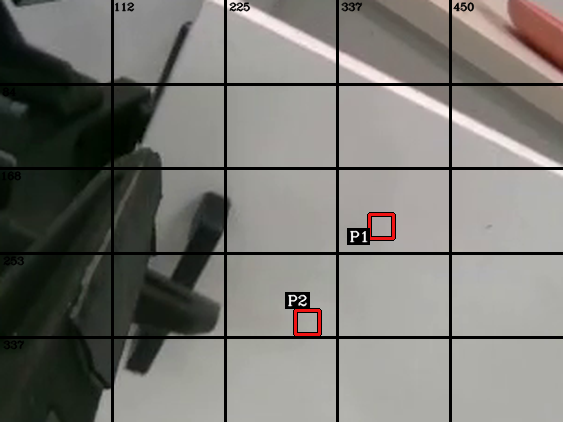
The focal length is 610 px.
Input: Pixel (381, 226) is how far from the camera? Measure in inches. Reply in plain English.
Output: Roughly 11 in from the viewpoint.
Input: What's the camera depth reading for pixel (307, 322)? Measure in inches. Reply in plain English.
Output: 12 in, roughly.
